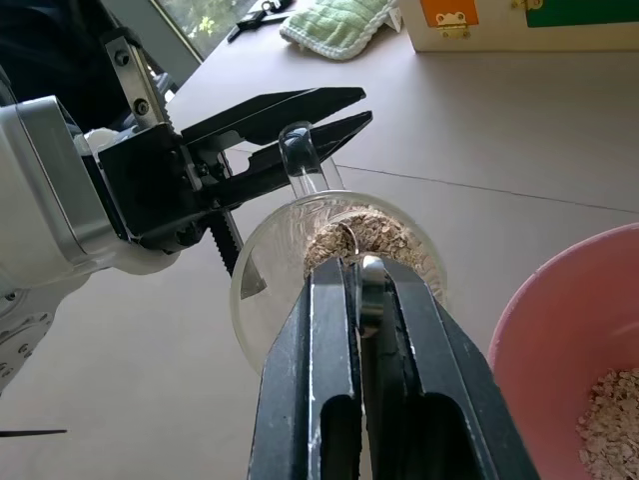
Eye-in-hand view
Prompt: How much greater is the camera distance to pixel 126,460 than to pixel 82,176, in millimetres?
Response: 164

Prompt: What distance is the spoon at 370,298 from the camera at, in millimetres?
Response: 71

Prompt: How far into the scene is pixel 179,162, counting from the camera, in millimetres?
Response: 140

Prompt: I want to know how far pixel 393,368 is from the camera. In millimetres, please.
Response: 64

Prompt: Camera-to-pixel 242,271 range, in millimetres?
Response: 142

Prompt: Estimate, in the real 3D scene, the distance from the spoon at 370,298 to pixel 126,460. In millimetres, please.
Response: 290

Prompt: Can you tell if pixel 204,197 is more than 300 millimetres away from the camera?
Response: No.

